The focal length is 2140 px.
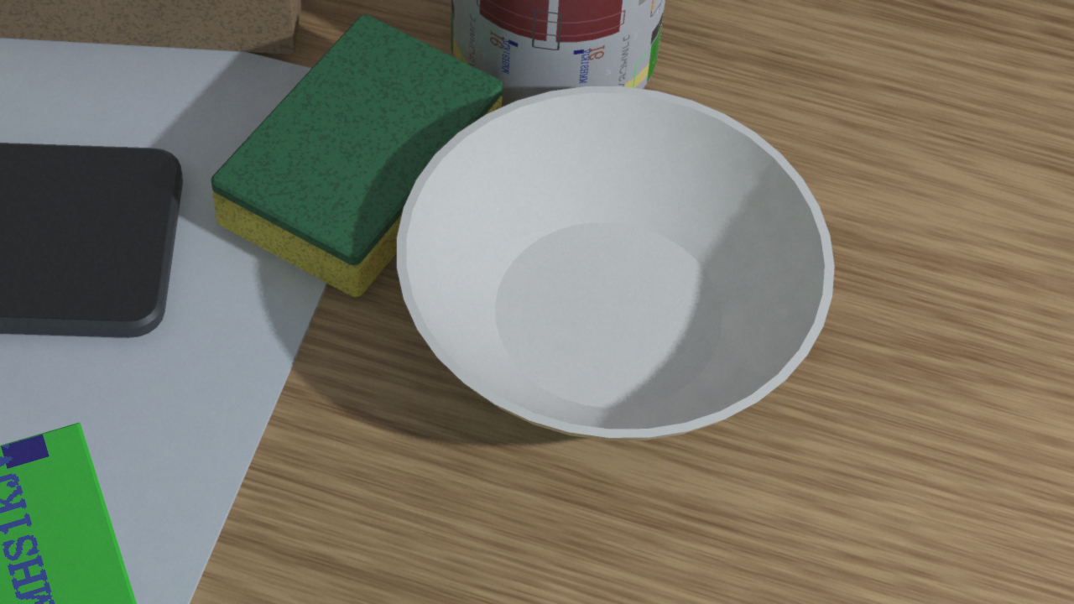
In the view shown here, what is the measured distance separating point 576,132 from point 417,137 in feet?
0.173

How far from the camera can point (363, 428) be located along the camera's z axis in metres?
0.671

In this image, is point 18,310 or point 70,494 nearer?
point 70,494

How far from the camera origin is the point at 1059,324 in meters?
0.705

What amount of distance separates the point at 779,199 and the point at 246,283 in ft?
0.576

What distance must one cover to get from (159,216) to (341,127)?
6.6cm

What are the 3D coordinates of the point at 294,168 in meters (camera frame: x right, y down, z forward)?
(-0.079, -0.044, 0.696)

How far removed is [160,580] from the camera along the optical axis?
635mm

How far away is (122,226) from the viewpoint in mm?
700

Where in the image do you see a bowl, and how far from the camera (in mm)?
(615, 262), 707 mm

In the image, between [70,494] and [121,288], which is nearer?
[70,494]

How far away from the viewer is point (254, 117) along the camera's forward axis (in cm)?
73.9

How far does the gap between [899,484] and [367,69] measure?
224 mm

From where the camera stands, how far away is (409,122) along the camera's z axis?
2.328ft

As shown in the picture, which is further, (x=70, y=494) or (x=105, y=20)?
(x=105, y=20)

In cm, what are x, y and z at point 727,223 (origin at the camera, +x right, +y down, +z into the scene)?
(6.3, -2.6, 70.6)

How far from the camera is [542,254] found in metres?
0.708

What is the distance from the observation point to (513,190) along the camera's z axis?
0.708 metres
